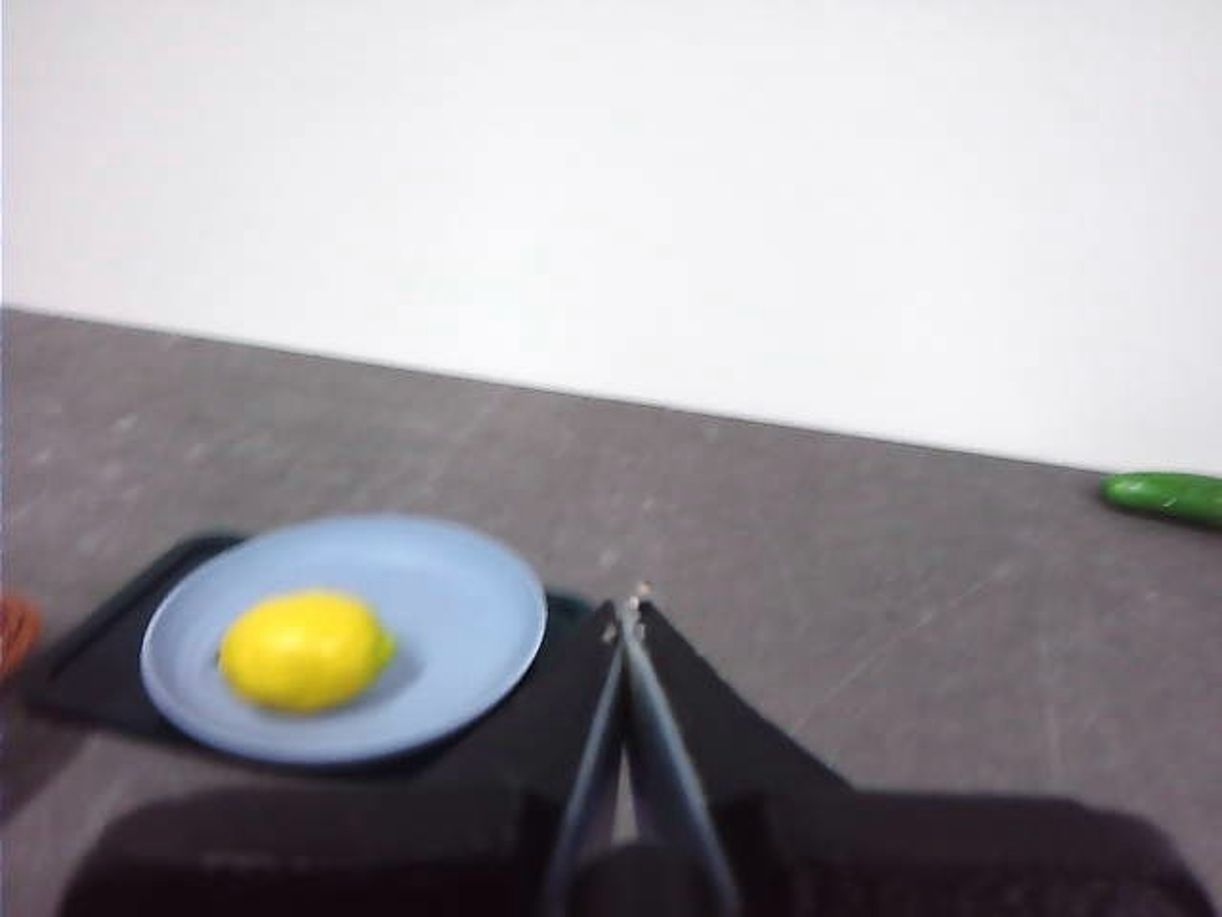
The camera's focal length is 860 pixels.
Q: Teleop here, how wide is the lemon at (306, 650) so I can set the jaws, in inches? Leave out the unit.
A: 2.2
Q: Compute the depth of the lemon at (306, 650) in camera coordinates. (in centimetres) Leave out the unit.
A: 40.3
